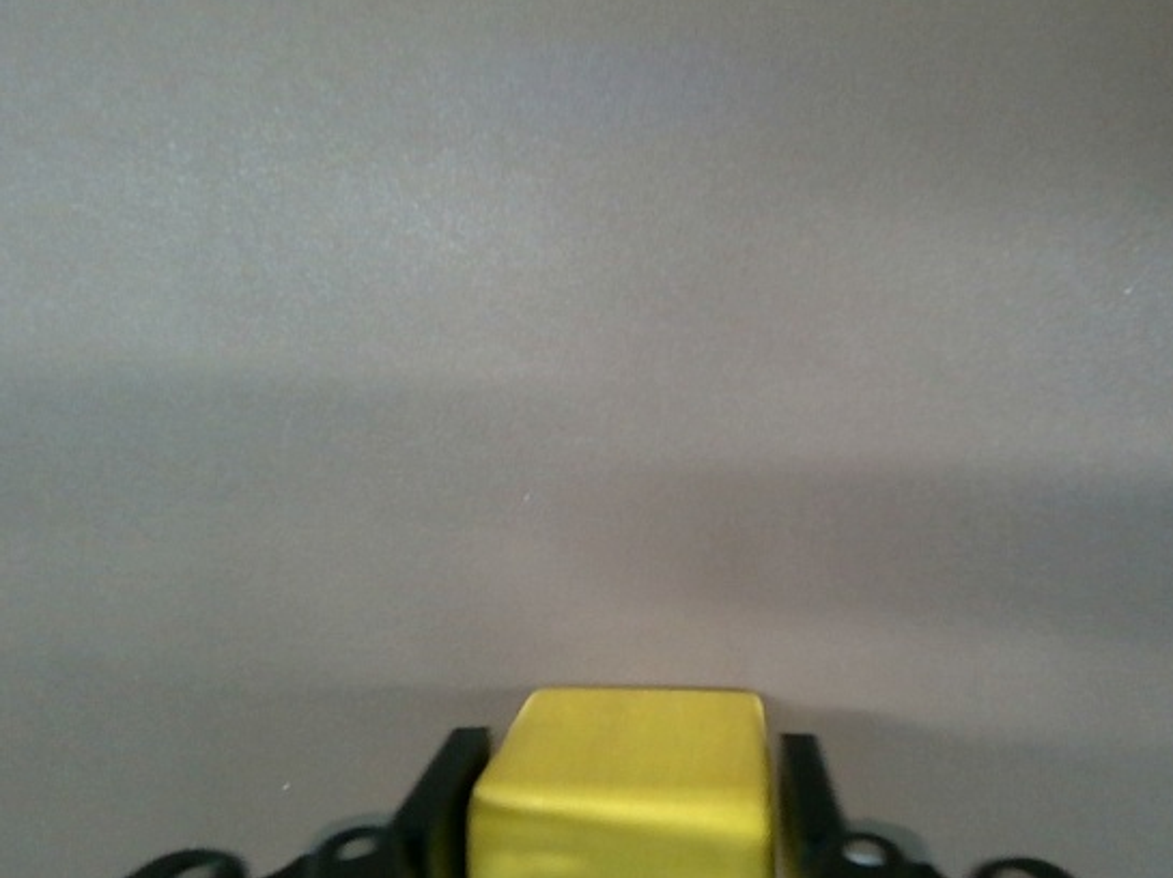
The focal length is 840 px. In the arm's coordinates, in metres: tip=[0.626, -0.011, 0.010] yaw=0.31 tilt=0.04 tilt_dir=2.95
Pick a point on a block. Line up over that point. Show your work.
Block: pixel (620, 827)
Where the gripper would land: (639, 777)
Offset right in the picture ~ 0.000 m
Offset up in the picture ~ 0.005 m, ignoring height (the point only appears below the landing spot because of the viewpoint)
Picture right, in the arm's axes = (cos(yaw), sin(yaw)) = (cos(0.31), sin(0.31)) = (0.952, 0.305)
Picture up, in the arm's axes = (-sin(yaw), cos(yaw)) = (-0.305, 0.952)
Move = offset right * picture right + offset up * picture up = 0.000 * (0.952, 0.305) + 0.005 * (-0.305, 0.952) = (-0.002, 0.005) m
Goal = tip + move = (0.626, -0.011) + (-0.002, 0.005) = (0.624, -0.006) m
Length of the move = sqrt((-0.002)**2 + 0.005**2) = 0.005 m
Lined up before moving (within 0.02 m)? 0.005 < 0.02, so yes
